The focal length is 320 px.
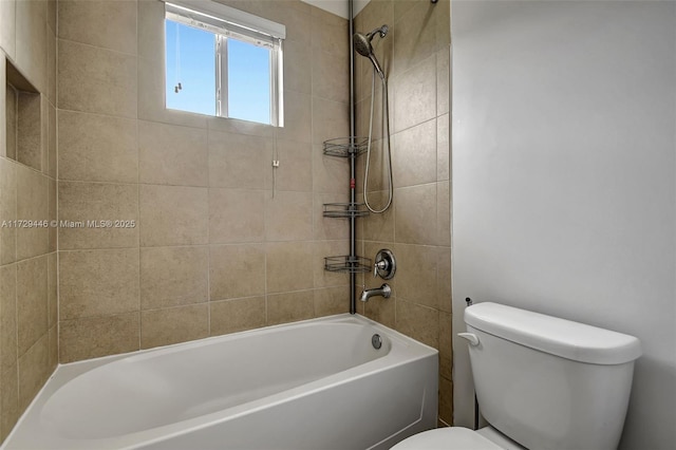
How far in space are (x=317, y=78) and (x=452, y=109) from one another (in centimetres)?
100

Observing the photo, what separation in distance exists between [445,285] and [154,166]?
1566mm

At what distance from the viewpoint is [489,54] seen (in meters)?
1.31

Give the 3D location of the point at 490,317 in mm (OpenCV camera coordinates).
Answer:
(528, 320, 1099)

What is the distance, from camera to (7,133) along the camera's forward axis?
114cm

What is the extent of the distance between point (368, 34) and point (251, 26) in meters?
0.69

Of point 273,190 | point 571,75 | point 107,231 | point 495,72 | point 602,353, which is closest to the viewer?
point 602,353

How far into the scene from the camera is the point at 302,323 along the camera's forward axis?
6.56ft

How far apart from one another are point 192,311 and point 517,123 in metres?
1.78

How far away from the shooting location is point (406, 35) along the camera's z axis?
173 cm

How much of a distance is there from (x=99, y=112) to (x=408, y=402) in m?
1.98

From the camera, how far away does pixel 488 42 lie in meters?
1.32

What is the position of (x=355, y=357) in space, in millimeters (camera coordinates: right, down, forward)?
(107, 811, 1943)

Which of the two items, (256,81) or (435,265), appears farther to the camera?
(256,81)

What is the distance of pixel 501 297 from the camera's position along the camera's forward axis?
4.20 feet

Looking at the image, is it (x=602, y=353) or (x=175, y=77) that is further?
(x=175, y=77)

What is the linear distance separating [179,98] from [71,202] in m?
0.73

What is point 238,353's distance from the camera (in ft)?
5.81

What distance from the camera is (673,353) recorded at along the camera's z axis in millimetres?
855

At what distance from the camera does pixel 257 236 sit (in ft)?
6.18

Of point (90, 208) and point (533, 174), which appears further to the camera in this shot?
point (90, 208)

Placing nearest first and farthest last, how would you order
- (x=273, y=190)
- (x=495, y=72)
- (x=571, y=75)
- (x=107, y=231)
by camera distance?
(x=571, y=75) < (x=495, y=72) < (x=107, y=231) < (x=273, y=190)

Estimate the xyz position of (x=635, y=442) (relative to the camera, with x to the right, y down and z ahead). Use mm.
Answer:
(872, 637, 932)
